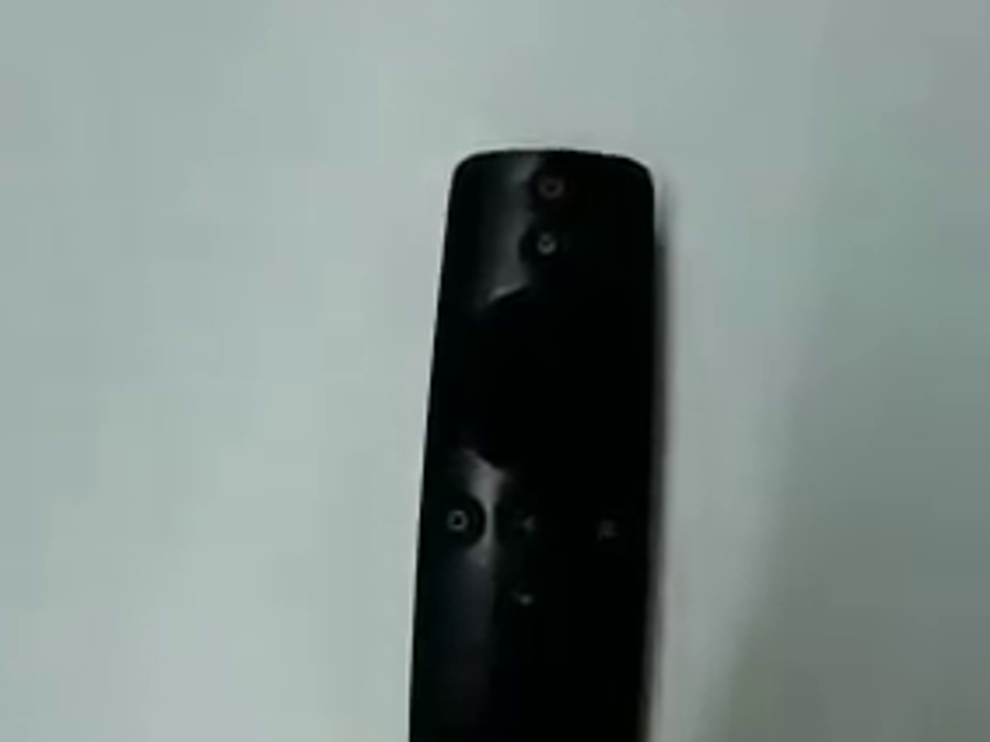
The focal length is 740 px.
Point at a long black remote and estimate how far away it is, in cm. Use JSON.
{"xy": [536, 526], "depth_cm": 11.0}
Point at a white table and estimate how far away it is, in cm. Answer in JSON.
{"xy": [68, 320], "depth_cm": 14.2}
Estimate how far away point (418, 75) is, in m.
0.147
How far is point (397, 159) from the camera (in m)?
0.144
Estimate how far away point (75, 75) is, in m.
0.154
